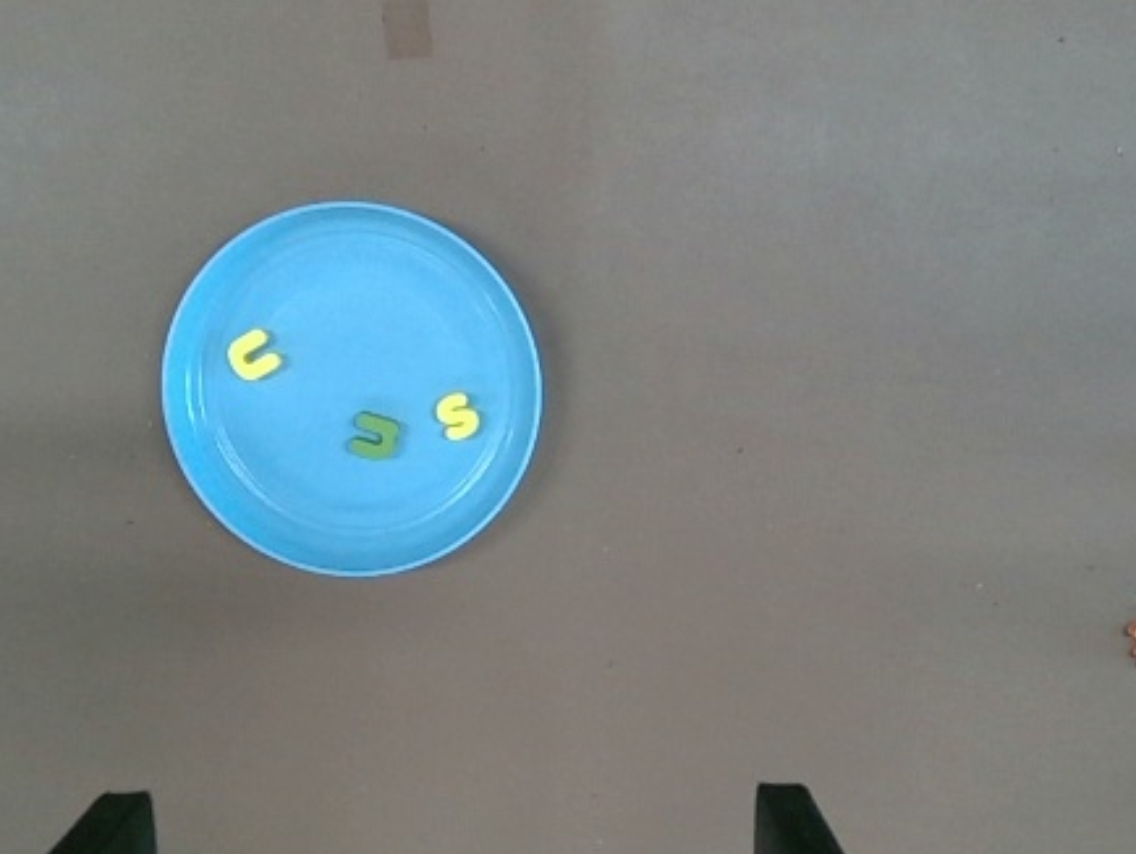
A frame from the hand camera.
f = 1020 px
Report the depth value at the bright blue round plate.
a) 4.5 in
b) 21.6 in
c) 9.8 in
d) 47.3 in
b) 21.6 in
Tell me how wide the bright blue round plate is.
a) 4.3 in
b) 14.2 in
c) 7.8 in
c) 7.8 in
